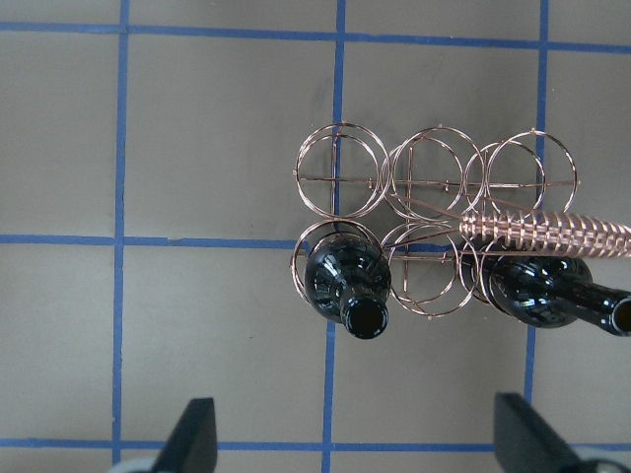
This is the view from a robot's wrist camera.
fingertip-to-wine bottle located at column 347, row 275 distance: 18.9 centimetres
